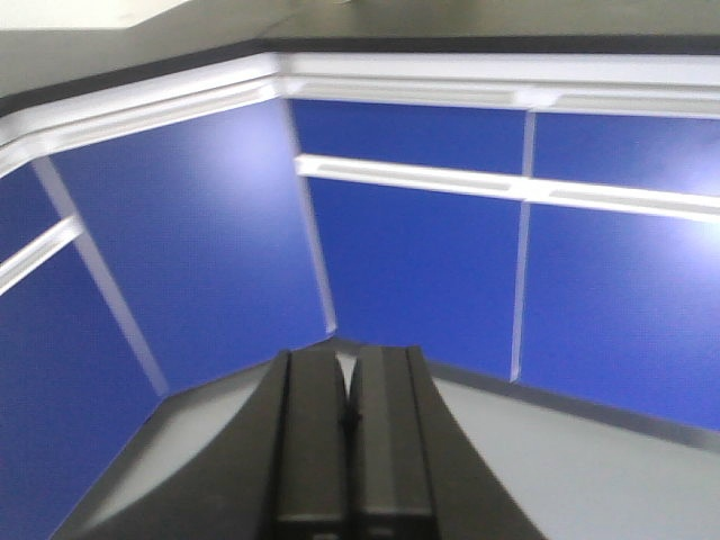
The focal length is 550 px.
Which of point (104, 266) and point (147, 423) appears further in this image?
point (147, 423)

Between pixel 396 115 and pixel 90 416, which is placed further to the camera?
pixel 90 416

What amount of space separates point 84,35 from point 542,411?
3.672 ft

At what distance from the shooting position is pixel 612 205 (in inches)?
30.73

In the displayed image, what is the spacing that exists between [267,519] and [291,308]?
1.11 m

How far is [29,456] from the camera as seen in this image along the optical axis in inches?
35.74

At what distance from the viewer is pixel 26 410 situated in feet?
2.92

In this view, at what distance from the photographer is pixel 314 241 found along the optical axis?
3.564 ft

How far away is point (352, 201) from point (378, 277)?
0.18 metres

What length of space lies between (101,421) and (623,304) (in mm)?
934

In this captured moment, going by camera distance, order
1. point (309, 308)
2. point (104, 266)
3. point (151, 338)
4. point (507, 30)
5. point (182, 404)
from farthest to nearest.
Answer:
point (182, 404) > point (309, 308) > point (151, 338) > point (104, 266) > point (507, 30)

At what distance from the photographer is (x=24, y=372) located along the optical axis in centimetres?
87.8

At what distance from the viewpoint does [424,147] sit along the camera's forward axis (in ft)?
2.81

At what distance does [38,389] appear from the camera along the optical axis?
906mm

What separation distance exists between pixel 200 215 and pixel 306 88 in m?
0.29

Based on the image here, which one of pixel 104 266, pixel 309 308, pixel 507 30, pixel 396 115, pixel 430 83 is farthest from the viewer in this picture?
pixel 309 308

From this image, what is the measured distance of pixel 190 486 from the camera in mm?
72

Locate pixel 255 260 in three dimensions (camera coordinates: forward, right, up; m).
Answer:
(1.071, -0.179, -0.029)

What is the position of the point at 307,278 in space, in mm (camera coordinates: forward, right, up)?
(1138, -84, -68)

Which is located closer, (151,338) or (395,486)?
(395,486)

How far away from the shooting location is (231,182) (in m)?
0.96

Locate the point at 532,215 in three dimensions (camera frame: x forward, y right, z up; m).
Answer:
(0.848, 0.280, 0.046)

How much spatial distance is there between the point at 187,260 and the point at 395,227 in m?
0.39
